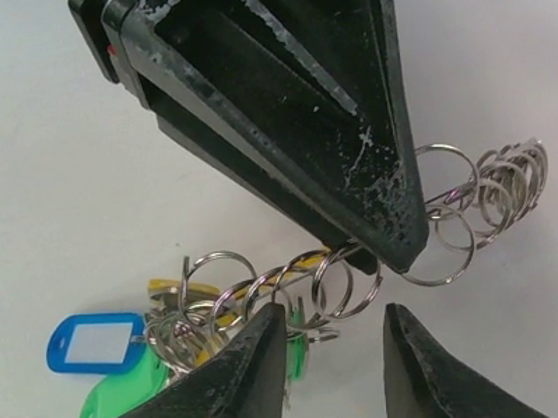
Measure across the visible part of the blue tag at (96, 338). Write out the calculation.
Real size ≈ 2.3 cm
Edge pixels: (96, 313), (96, 373)
Size in the image = 373 - 313 = 60 px
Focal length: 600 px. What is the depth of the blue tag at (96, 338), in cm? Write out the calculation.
Depth = focal length × real size / size in the image = 600 × 2.3 / 60 = 23.0 cm
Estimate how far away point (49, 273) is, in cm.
23.2
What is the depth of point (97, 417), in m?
0.216
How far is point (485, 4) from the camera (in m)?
0.334
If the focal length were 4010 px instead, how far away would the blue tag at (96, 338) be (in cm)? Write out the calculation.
Depth = focal length × real size / size in the image = 4010 × 2.3 / 60 = 153.7 cm
